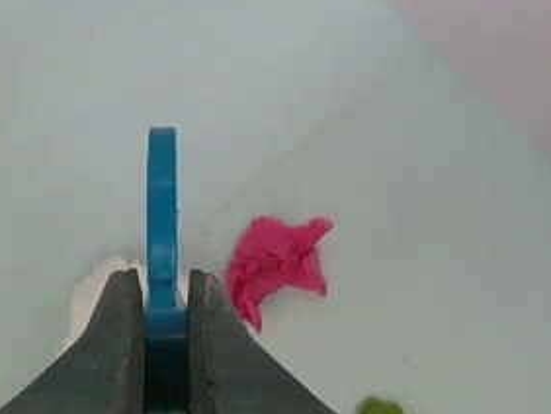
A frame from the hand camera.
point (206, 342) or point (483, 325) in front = Point (206, 342).
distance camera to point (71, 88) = 0.539 m.
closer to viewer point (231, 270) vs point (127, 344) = Point (127, 344).
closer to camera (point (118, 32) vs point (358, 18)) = Point (118, 32).
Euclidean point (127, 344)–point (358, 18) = 0.602 m.
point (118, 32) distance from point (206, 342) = 0.513 m.
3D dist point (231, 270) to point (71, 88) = 0.178 m.
